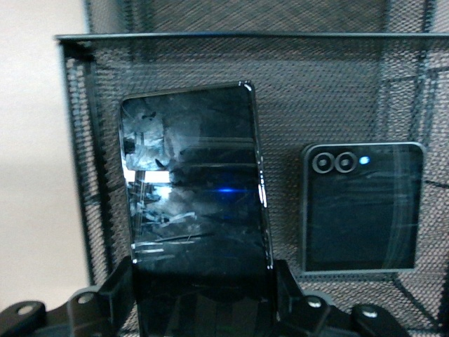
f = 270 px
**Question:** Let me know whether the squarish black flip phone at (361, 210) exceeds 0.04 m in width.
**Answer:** Yes.

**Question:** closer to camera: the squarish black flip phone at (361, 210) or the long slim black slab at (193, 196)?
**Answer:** The long slim black slab.

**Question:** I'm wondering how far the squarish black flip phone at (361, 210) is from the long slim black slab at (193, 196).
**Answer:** About 0.102 m.

